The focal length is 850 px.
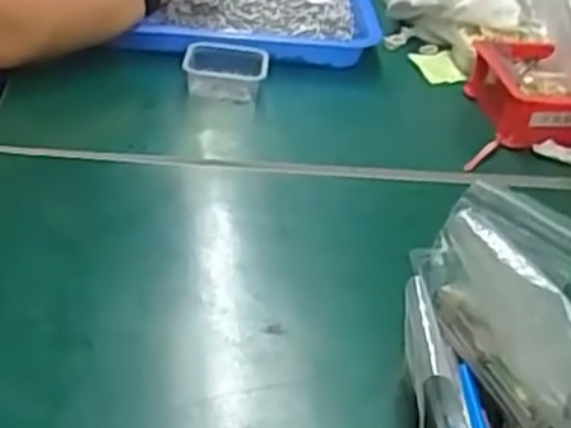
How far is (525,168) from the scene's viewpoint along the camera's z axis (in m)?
0.807

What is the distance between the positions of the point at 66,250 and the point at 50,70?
0.306m

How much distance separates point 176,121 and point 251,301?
12.33 inches

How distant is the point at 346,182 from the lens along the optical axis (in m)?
0.740

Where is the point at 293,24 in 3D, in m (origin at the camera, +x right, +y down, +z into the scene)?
(0.008, -0.211, 1.003)

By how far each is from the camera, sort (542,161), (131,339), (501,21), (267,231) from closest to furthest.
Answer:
(131,339) → (267,231) → (542,161) → (501,21)

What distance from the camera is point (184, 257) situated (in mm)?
617

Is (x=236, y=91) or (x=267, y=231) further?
(x=236, y=91)

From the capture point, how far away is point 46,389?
494mm

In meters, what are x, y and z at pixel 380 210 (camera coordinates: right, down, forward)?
(0.077, -0.001, 0.709)

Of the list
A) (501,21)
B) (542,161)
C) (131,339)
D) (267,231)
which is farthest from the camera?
(501,21)

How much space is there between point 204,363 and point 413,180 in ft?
0.997

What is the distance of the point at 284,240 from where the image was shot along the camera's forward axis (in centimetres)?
66.8

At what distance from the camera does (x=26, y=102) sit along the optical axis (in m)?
0.808

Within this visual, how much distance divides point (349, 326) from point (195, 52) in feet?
1.333

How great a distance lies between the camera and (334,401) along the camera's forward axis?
525 mm

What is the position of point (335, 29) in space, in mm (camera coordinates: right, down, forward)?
(56, -208, 1015)

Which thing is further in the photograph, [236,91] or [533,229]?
[236,91]

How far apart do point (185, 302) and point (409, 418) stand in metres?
0.169

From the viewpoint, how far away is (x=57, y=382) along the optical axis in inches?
19.64

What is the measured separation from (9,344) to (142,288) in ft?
0.336

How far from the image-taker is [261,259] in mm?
636

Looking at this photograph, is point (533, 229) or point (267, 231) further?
point (267, 231)
